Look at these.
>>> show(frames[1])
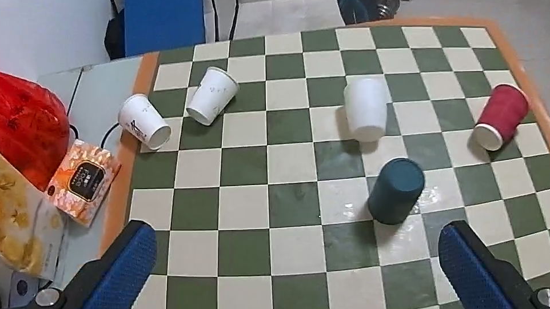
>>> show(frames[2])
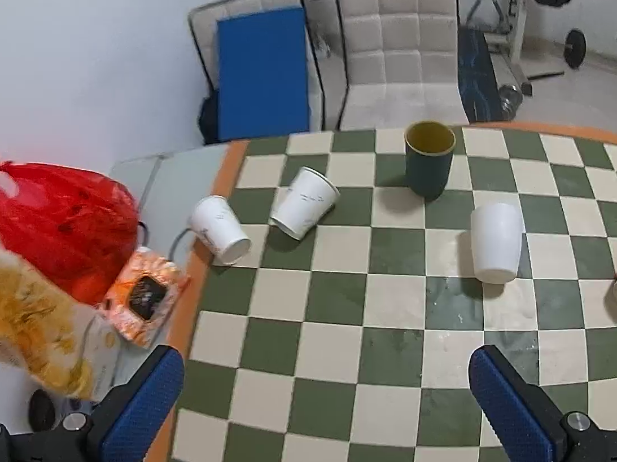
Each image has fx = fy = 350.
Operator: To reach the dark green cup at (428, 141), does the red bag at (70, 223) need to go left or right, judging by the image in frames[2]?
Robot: right
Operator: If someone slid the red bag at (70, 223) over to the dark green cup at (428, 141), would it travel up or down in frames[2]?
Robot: up
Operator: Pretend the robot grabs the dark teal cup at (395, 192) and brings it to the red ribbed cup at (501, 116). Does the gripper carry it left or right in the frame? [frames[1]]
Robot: right
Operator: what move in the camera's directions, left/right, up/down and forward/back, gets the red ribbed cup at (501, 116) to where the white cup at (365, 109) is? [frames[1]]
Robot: 24.9 cm left; 1.2 cm up; 2.4 cm forward
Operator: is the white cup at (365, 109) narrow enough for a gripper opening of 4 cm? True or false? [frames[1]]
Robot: false
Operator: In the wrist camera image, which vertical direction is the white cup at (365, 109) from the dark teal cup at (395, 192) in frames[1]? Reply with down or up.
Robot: up
